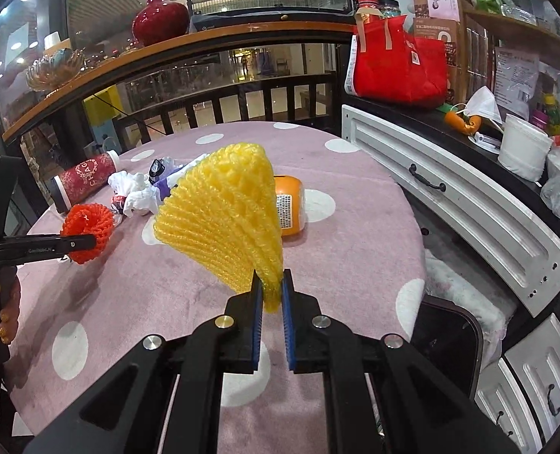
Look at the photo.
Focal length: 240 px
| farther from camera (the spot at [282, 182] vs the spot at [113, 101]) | The spot at [113, 101]. |
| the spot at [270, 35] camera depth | 51.9 cm. |
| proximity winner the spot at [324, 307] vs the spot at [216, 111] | The spot at [324, 307]. |
